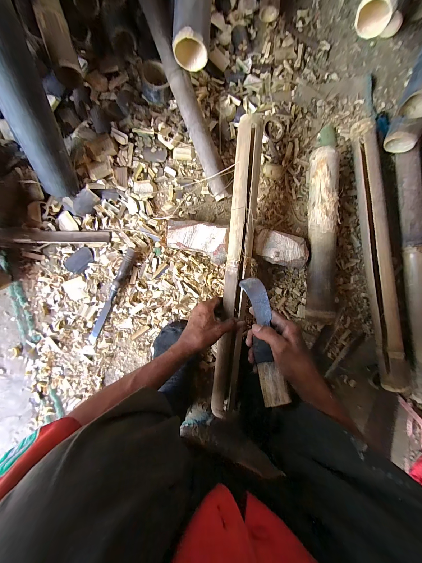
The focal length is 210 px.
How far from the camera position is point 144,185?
522mm

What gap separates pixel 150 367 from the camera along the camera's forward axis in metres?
0.36

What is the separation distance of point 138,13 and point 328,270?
70.1cm

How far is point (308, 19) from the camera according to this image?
51.9 centimetres

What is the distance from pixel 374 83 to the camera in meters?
0.53

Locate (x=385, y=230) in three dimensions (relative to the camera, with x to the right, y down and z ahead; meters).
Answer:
(0.406, -0.119, 0.469)

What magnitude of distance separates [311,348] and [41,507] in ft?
1.80

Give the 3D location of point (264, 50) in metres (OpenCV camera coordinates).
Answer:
(0.136, -0.581, 0.524)

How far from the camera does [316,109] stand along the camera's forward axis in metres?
0.52

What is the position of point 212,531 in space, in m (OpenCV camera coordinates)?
(0.002, 0.203, 0.171)

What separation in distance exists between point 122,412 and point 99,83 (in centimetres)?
68.8

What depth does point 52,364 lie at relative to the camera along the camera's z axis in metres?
0.53

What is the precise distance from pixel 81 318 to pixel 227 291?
361 mm

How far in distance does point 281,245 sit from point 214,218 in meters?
0.18

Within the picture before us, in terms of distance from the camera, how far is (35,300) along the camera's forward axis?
0.53 metres

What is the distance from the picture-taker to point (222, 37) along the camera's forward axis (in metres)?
0.51

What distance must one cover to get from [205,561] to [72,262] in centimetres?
55.6

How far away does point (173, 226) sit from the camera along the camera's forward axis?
473mm
